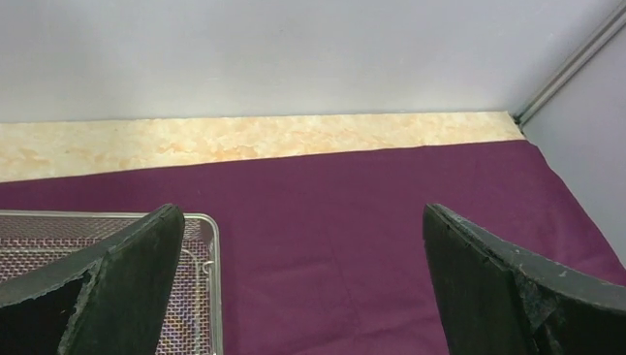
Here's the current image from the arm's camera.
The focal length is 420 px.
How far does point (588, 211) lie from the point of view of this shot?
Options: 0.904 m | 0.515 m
0.904 m
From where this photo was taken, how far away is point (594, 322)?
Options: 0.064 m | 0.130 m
0.064 m
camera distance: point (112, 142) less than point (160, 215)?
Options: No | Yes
No
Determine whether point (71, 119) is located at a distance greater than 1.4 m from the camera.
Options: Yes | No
No
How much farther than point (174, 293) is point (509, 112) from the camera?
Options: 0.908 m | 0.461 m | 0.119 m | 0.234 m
0.461 m
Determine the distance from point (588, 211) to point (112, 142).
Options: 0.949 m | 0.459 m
0.949 m
